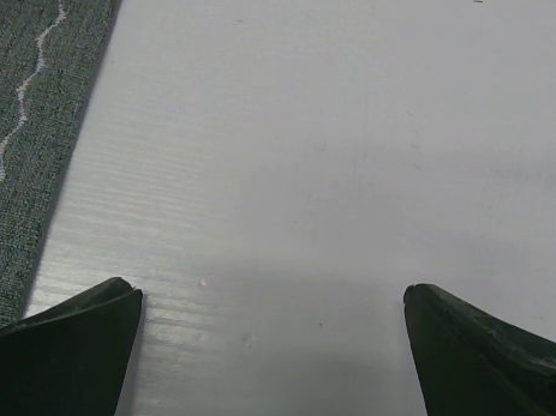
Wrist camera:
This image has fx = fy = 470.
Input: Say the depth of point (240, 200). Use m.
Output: It's roughly 0.167 m from the lens.
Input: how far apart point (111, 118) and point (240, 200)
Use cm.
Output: About 5.6 cm, straight-line.
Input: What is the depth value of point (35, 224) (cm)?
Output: Looks like 15.3 cm.
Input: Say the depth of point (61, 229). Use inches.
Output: Point (61, 229) sits about 6.1 in away.
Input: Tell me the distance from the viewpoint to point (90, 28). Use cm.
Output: Roughly 18.2 cm from the viewpoint.
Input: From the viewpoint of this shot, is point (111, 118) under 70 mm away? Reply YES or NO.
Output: NO.
